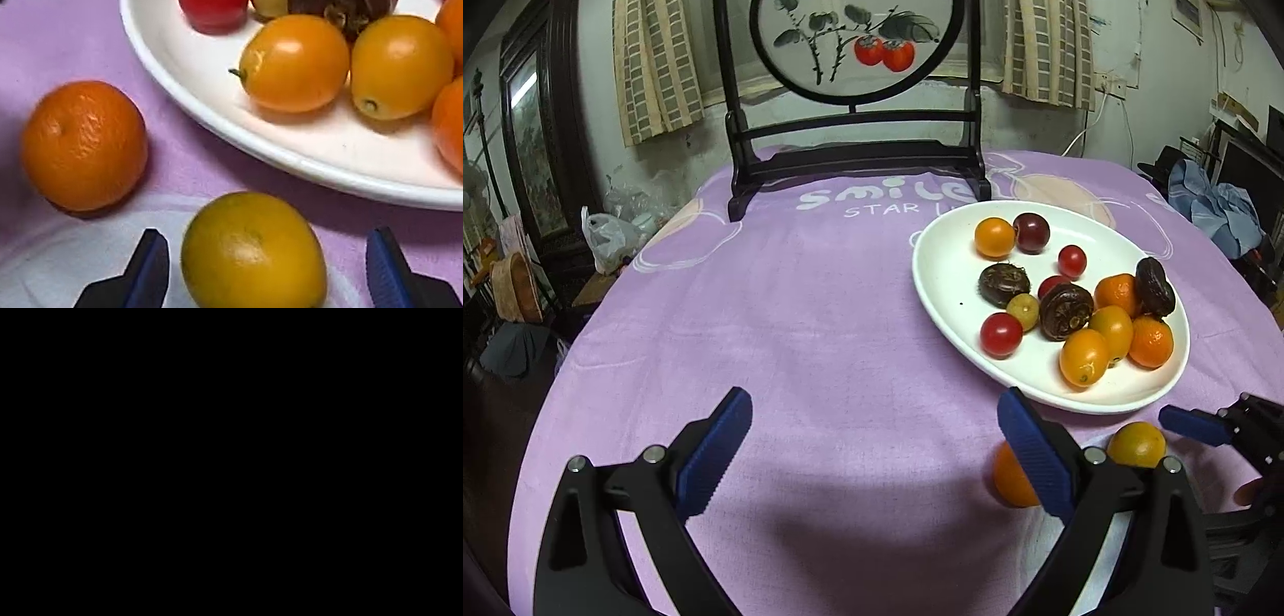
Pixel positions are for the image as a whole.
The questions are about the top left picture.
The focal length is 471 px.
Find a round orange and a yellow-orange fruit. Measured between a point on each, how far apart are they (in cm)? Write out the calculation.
Round orange: pixel (85, 146), depth ≈ 13.6 cm
Yellow-orange fruit: pixel (252, 261), depth ≈ 10.9 cm
Offset across the image ≈ 5.9 cm
Depth offset = 13.6 − 10.9 = 2.7 cm
Distance = √(offset across the image² + depth offset²) = √(5.9² + 2.7²) = 6.5 cm
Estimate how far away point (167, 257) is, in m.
0.118
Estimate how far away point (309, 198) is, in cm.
15.6
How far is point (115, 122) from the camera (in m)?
0.142
